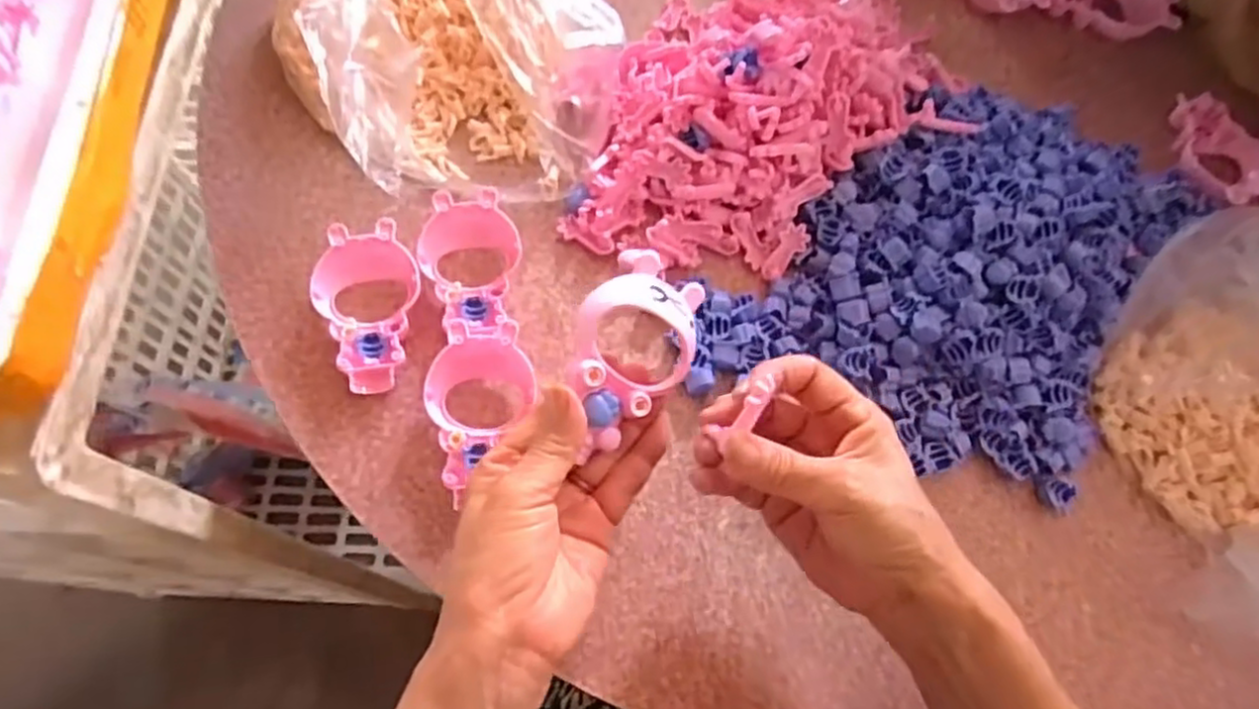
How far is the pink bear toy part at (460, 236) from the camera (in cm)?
43.1
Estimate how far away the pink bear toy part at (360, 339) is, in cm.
41.9
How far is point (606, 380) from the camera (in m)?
0.32
